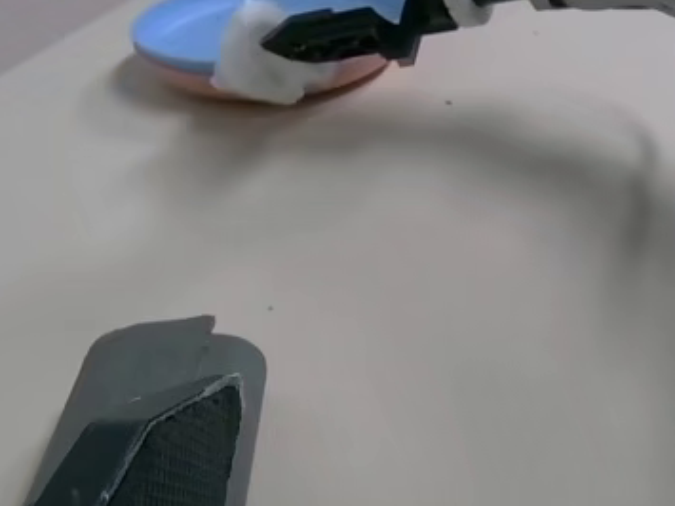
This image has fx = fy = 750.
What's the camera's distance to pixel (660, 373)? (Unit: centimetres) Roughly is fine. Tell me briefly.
Pixel (660, 373) sits 27 cm from the camera.

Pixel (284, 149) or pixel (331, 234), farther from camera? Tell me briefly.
Looking at pixel (284, 149) and pixel (331, 234), the one further back is pixel (284, 149).

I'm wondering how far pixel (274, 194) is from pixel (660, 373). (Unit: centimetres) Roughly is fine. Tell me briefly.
The estimated distance from pixel (274, 194) to pixel (660, 373) is 22 cm.

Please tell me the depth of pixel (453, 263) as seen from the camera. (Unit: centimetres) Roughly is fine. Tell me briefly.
Pixel (453, 263) sits 34 cm from the camera.

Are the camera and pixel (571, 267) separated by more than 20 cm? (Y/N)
Y

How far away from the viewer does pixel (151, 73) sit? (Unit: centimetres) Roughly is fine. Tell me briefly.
Seen from the camera, pixel (151, 73) lies at a depth of 57 cm.

